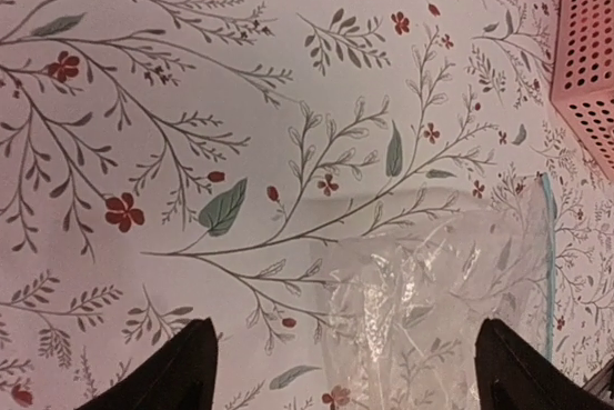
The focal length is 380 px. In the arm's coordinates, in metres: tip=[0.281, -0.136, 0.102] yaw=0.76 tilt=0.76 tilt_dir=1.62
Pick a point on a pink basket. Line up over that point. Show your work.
Pink basket: pixel (589, 99)
Spot straight below the gripper: (240, 270)
Error right in the image ≈ 0.305 m
Error up in the image ≈ 0.120 m
Image right, in the arm's axes = (cos(yaw), sin(yaw)) = (cos(0.76), sin(0.76)) = (0.725, 0.689)
Image up, in the arm's axes = (-sin(yaw), cos(yaw)) = (-0.689, 0.725)
Move = error right × image right + error up × image up = 0.305 × (0.725, 0.689) + 0.120 × (-0.689, 0.725) = (0.138, 0.297) m
Target = tip + move = (0.281, -0.136) + (0.138, 0.297) = (0.419, 0.161) m
Length of the move = √(0.138² + 0.297²) = 0.327 m
Lined up already (within 0.02 m)? 0.327 ≥ 0.02, so no
